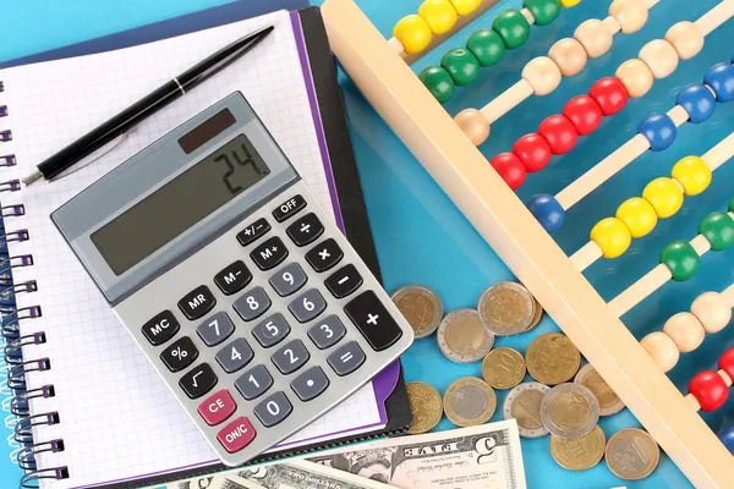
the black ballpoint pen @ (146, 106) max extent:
12.5 cm
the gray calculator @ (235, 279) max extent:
12.8 cm
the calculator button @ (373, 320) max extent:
2.4 cm
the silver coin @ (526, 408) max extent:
2.5 cm
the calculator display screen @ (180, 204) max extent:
7.6 cm
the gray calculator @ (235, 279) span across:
9.1 cm
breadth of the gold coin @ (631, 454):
2.3 cm
